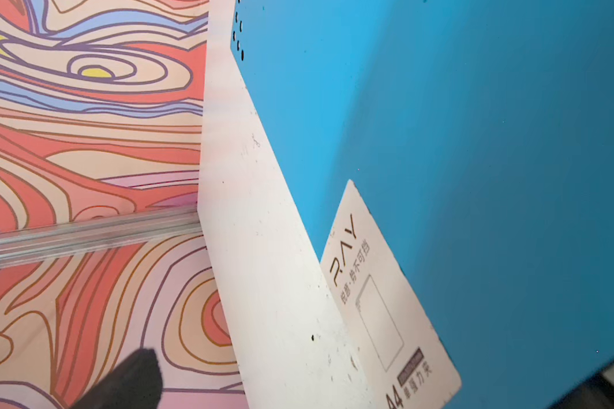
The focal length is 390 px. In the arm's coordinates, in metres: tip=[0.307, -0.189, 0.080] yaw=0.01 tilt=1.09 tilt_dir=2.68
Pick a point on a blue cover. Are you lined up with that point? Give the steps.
Blue cover: at (566, 26)
Going straight down, the gripper lands at: (455, 335)
Error right in the image ≈ 0.034 m
Error up in the image ≈ 0.076 m
Image right, in the arm's axes = (cos(yaw), sin(yaw)) = (cos(0.01), sin(0.01)) = (1.000, 0.010)
Image up, in the arm's axes = (-sin(yaw), cos(yaw)) = (-0.010, 1.000)
Move = error right × image right + error up × image up = 0.034 × (1.000, 0.010) + 0.076 × (-0.010, 1.000) = (0.033, 0.076) m
Target = tip + move = (0.307, -0.189) + (0.033, 0.076) = (0.340, -0.113) m
Distance to move = √(0.033² + 0.076²) = 0.083 m
Lined up (within 0.02 m)? 0.083 ≥ 0.02, so no
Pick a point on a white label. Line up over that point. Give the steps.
White label: at (404, 357)
Going straight down, the gripper lands at: (455, 335)
Error right in the image ≈ -0.026 m
Error up in the image ≈ -0.020 m
Image right, in the arm's axes = (cos(yaw), sin(yaw)) = (cos(0.01), sin(0.01)) = (1.000, 0.010)
Image up, in the arm's axes = (-sin(yaw), cos(yaw)) = (-0.010, 1.000)
Move = error right × image right + error up × image up = -0.026 × (1.000, 0.010) + (-0.020) × (-0.010, 1.000) = (-0.026, -0.020) m
Target = tip + move = (0.307, -0.189) + (-0.026, -0.020) = (0.281, -0.209) m
Distance to move = √((-0.026)² + (-0.020)²) = 0.033 m
Lined up already (within 0.02 m)? 0.033 ≥ 0.02, so no
